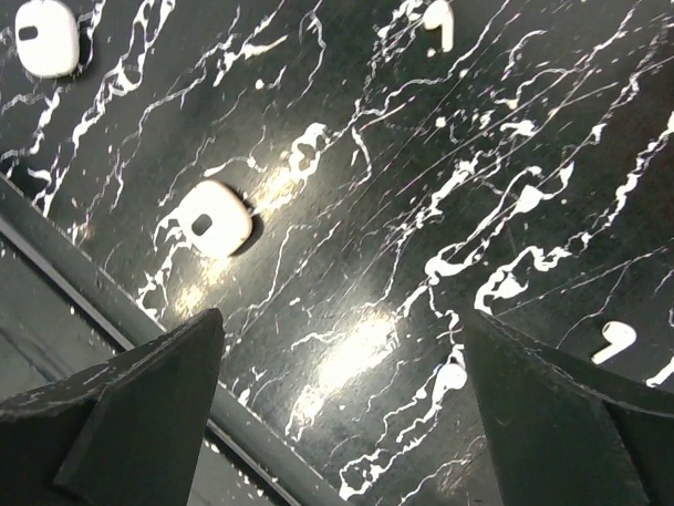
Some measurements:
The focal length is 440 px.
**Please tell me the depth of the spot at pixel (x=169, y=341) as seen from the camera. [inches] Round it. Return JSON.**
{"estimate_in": 4}

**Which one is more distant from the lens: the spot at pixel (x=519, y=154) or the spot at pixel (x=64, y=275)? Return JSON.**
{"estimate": "spot at pixel (x=64, y=275)"}

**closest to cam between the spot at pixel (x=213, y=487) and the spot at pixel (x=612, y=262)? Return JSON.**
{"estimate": "spot at pixel (x=612, y=262)"}

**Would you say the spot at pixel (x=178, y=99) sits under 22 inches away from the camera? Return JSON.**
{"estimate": true}

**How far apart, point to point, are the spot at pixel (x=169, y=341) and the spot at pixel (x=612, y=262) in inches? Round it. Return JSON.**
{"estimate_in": 11}

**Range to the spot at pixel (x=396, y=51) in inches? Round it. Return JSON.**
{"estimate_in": 12}

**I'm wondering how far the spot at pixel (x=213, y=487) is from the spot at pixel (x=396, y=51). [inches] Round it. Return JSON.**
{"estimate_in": 14}

